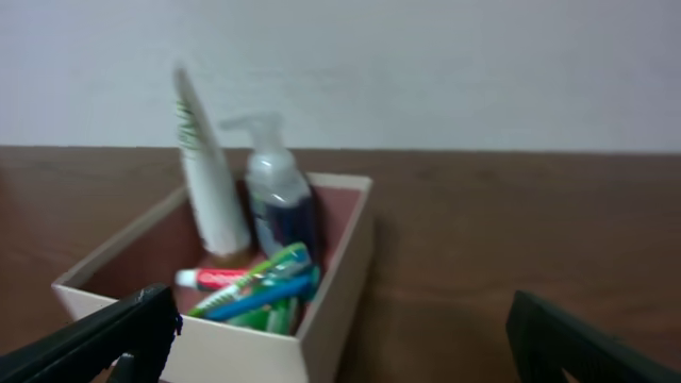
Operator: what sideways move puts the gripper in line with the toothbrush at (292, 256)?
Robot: Around 0.042 meters to the left.
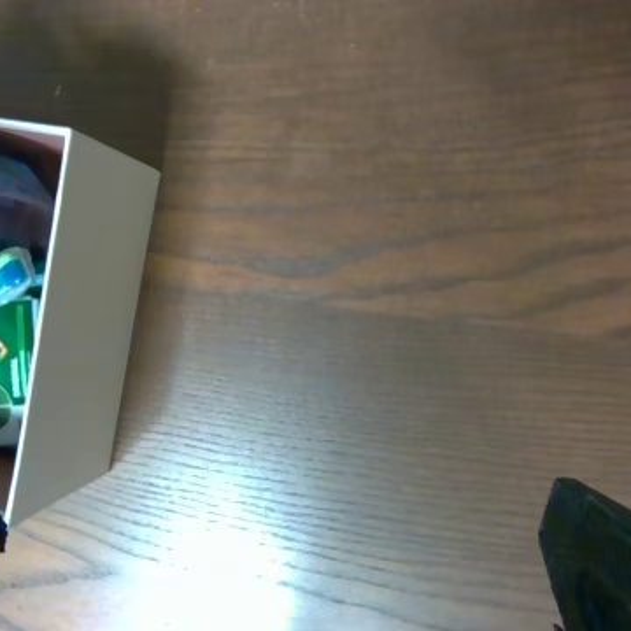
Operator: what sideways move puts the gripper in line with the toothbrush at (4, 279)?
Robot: Around 0.142 meters to the left.
